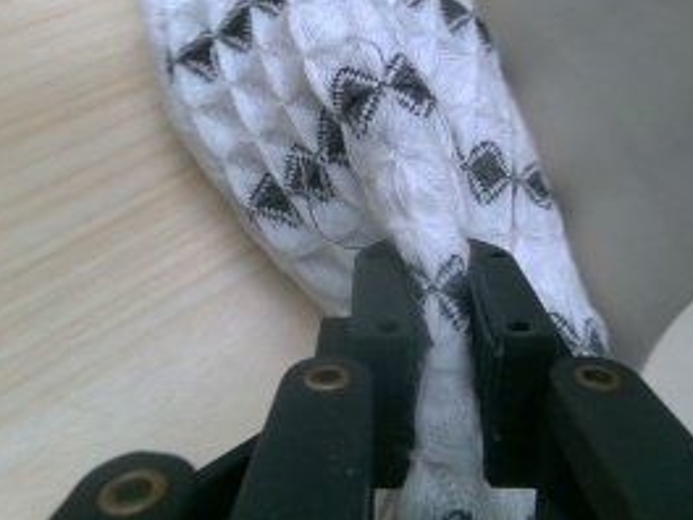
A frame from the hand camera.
pixel (195, 298) camera range: 125 millimetres
pixel (51, 347) to pixel (27, 392) straight line: 9 millimetres
depth of pixel (513, 445): 76 millimetres
